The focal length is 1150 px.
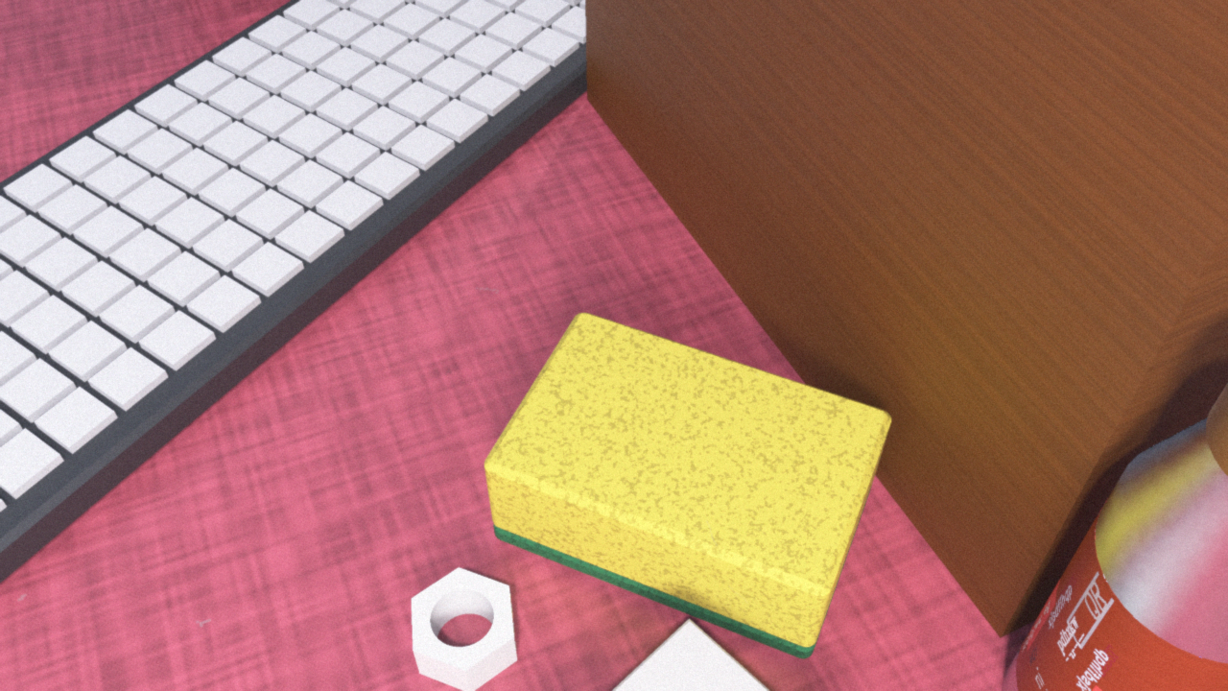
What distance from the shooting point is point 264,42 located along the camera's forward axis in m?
0.460

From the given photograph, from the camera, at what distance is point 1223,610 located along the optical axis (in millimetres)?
212

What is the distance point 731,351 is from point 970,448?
0.102 m

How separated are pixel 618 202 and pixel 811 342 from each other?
0.342ft

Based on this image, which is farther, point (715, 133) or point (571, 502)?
point (715, 133)

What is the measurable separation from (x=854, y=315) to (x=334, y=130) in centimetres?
21.0

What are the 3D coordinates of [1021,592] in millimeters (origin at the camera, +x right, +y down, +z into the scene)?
(103, 63, 292)

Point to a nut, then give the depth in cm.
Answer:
[451,605], 30.8 cm

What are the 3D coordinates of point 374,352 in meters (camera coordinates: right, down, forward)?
(-0.078, 0.002, 0.375)

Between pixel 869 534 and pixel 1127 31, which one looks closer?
pixel 1127 31

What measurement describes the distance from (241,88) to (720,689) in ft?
0.974

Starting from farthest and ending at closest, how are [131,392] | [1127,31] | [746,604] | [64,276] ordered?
[64,276] → [131,392] → [746,604] → [1127,31]

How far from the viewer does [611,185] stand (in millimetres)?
428

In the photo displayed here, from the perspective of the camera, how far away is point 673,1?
359 millimetres

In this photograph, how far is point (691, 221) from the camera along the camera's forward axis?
407 mm

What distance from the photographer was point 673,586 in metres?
0.305

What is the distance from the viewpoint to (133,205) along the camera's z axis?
1.300ft

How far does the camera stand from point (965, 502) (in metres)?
0.302
